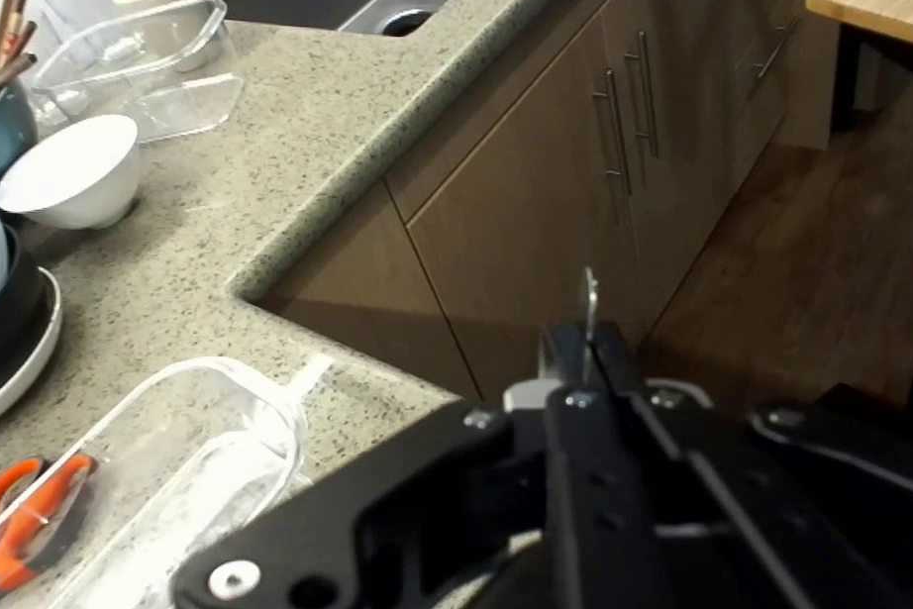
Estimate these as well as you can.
### Find the distance between the bowl at 69,185 and the camera. (in centimetres) Answer in JSON.
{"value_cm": 60.3}

### Give your best guess for how wide the bowl at 69,185 is. (in centimetres) Answer in JSON.
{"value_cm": 11.6}

